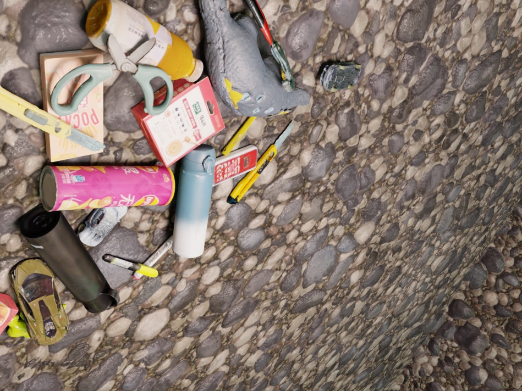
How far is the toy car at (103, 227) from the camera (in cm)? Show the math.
Opposite edges: (121, 206), (86, 245)
Physical span across the view ≈ 9.0 cm
Apparent span = √((121 − 86)² + (245 − 206)²) = 52 px
Focal length ≈ 500 px
Depth = focal length × physical span / apparent span = 500 × 9.0 / 52 = 86.5 cm
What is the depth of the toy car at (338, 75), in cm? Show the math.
Opposite edges: (320, 76), (359, 76)
Physical span across the view ≈ 7.9 cm
Apparent span = 359 − 320 = 39 px
Depth = focal length × physical span / apparent span = 500 × 7.9 / 39 = 101.3 cm
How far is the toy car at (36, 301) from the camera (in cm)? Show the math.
Opposite edges: (26, 259), (55, 343)
Physical span across the view ≈ 15.1 cm
Apparent span = √((55 − 26)² + (343 − 259)²) = 89 px
Depth = focal length × physical span / apparent span = 500 × 15.1 / 89 = 84.8 cm
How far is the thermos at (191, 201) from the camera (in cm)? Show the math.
Opposite edges: (200, 145), (185, 258)
Physical span across the view ≈ 21.0 cm
Apparent span = √((200 − 185)² + (258 − 145)²) = 114 px
Depth = focal length × physical span / apparent span = 500 × 21.0 / 114 = 92.1 cm
